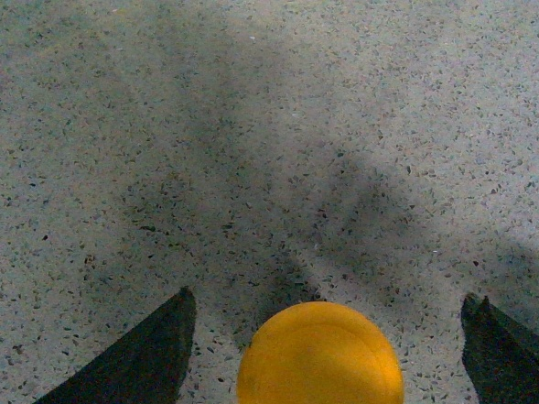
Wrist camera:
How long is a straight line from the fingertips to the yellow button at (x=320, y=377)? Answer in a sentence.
The yellow button at (x=320, y=377) is located 2.5 cm from the end effector's fingertips.

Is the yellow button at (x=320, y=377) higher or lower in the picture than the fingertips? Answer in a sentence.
In the picture, the yellow button at (x=320, y=377) appears lower than the fingertips.

